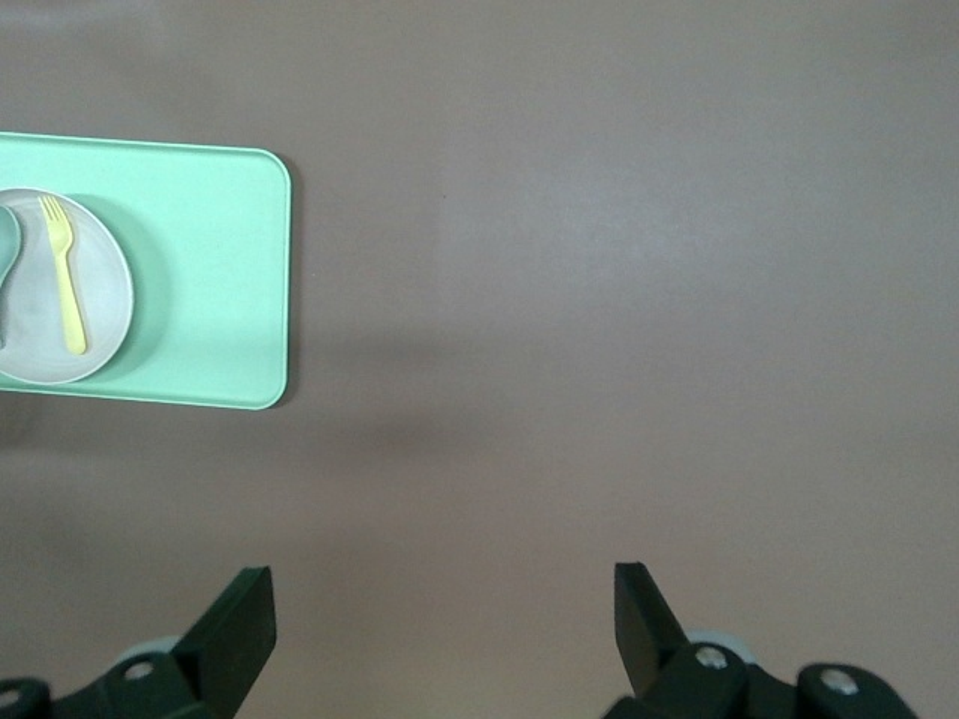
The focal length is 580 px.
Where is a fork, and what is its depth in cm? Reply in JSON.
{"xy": [57, 223], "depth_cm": 59.0}
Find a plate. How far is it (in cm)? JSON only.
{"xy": [35, 355], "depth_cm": 61.6}
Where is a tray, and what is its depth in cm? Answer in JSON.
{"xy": [195, 213], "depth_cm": 59.0}
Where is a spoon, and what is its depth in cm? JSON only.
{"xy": [11, 240], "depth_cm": 59.6}
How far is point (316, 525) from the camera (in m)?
0.639
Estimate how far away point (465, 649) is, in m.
0.654
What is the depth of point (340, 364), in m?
0.611
